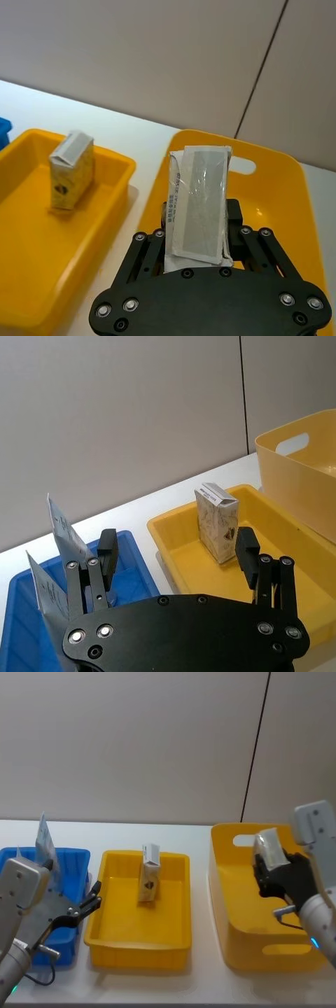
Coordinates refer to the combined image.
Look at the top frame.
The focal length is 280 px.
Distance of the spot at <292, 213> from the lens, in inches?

15.1 inches

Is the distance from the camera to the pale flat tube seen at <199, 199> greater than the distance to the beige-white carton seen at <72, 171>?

no

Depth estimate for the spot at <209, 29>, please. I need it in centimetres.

46.0 centimetres

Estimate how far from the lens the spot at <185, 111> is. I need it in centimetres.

59.2 centimetres

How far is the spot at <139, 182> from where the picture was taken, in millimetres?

487 millimetres

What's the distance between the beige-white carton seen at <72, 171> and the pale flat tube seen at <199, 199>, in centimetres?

25.3 centimetres

